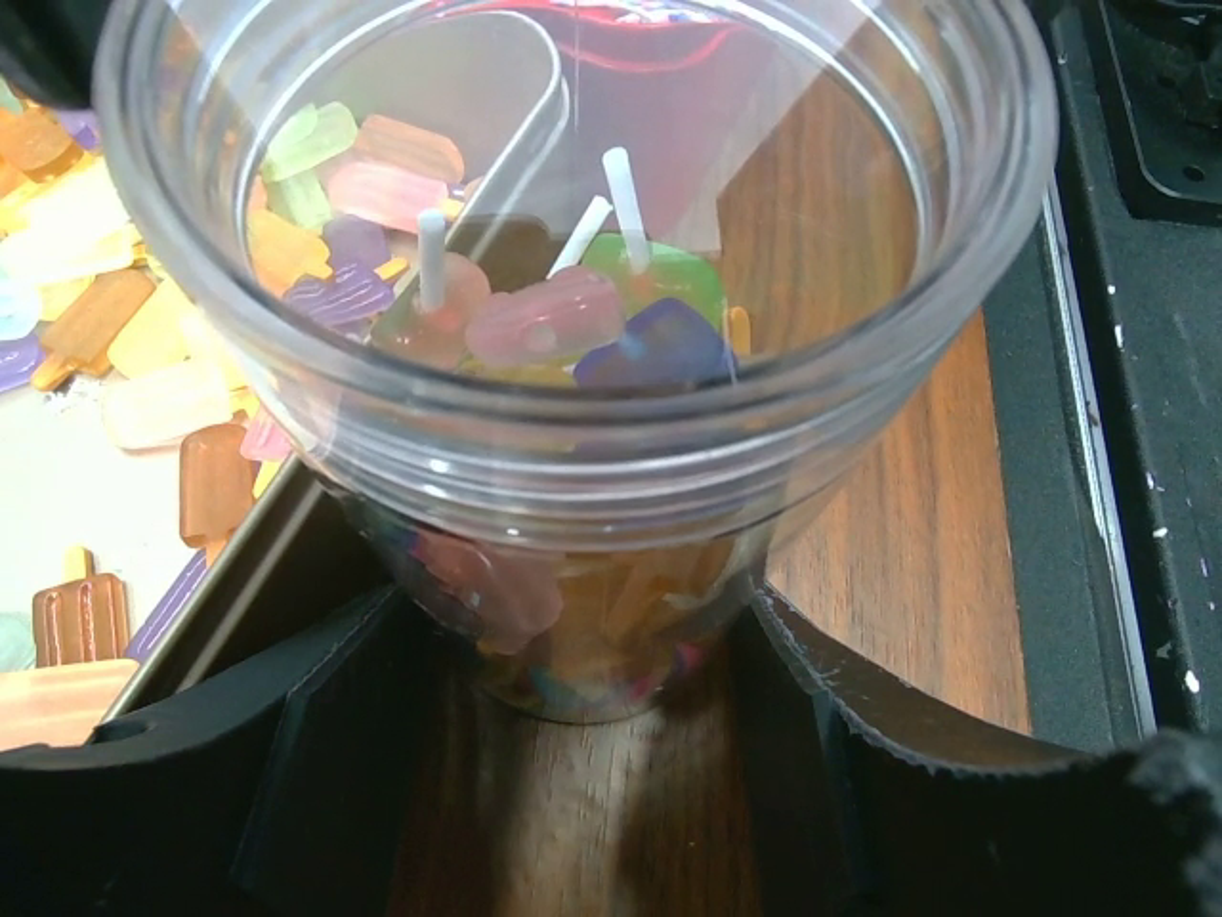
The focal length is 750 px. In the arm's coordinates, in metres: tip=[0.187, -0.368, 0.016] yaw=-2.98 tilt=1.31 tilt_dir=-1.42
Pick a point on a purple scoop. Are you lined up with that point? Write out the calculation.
Purple scoop: pixel (20, 354)
Spot straight below the gripper: (582, 597)
Error right in the picture ≈ -0.126 m
Error up in the picture ≈ 0.051 m
Picture right, in the arm's axes = (cos(yaw), sin(yaw)) = (cos(-2.98), sin(-2.98)) = (-0.987, -0.161)
Picture up, in the arm's axes = (-sin(yaw), cos(yaw)) = (0.161, -0.987)
Move = error right × picture right + error up × picture up = -0.126 × (-0.987, -0.161) + 0.051 × (0.161, -0.987) = (0.133, -0.030) m
New position = tip + move = (0.187, -0.368) + (0.133, -0.030) = (0.320, -0.398) m
Length of the move = √(0.133² + (-0.030)²) = 0.136 m
Lined up (within 0.02 m)? 0.136 ≥ 0.02, so no
